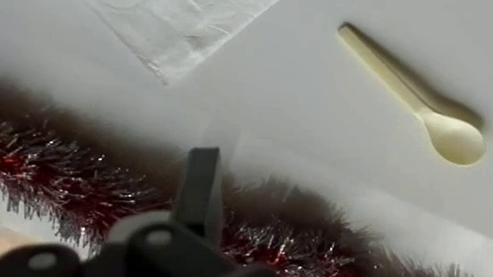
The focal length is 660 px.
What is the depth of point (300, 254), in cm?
55.1
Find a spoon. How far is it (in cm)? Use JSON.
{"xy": [452, 123], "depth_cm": 48.5}
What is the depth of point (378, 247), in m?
0.57
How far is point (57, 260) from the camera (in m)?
0.11
